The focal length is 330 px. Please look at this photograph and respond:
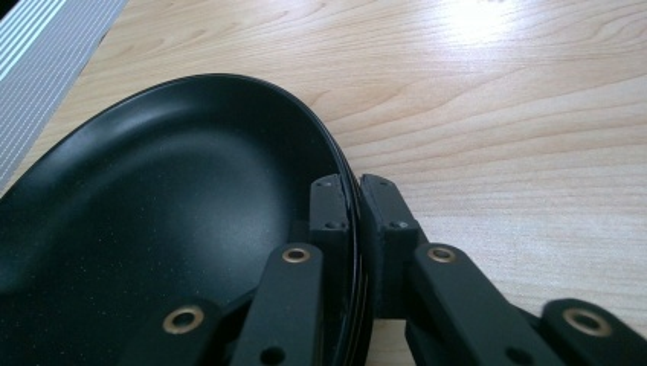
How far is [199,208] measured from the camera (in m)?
0.176

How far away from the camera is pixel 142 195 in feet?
0.623

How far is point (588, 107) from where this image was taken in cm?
15.3

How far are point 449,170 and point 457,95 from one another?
1.87 inches

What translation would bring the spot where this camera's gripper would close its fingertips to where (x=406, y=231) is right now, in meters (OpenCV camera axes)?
(0.010, 0.004, -0.037)

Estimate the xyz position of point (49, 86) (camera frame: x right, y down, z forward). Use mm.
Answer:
(-293, -103, 352)

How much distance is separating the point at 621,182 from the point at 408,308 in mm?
120

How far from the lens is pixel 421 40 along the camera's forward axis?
20.9 cm

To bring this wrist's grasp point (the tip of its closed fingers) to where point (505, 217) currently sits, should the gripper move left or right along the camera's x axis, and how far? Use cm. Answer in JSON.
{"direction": "right", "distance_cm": 7.0}

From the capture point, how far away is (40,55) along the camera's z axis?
0.404 metres

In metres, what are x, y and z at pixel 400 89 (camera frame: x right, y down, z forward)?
(0.046, -0.055, 0.195)

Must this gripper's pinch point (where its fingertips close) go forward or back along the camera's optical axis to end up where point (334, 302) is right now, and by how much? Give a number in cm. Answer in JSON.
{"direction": "back", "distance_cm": 3.2}

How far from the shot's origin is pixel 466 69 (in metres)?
0.187

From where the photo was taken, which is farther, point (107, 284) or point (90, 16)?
point (90, 16)

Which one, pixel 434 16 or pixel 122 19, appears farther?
pixel 122 19

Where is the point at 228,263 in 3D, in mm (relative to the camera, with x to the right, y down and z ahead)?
(-45, 38, 156)

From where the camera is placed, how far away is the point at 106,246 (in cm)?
18.3

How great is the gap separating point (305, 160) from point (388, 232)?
0.087 meters

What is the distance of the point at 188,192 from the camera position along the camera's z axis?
182 millimetres

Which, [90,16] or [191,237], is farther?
[90,16]

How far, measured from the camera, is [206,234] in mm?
169

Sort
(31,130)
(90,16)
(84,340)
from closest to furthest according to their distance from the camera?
(84,340) < (31,130) < (90,16)

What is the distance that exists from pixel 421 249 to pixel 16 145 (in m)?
0.398

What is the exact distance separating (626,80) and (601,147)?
40mm

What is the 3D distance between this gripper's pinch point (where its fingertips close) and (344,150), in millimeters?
78

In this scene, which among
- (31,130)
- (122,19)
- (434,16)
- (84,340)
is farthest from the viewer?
(122,19)

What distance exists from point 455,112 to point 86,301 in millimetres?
216
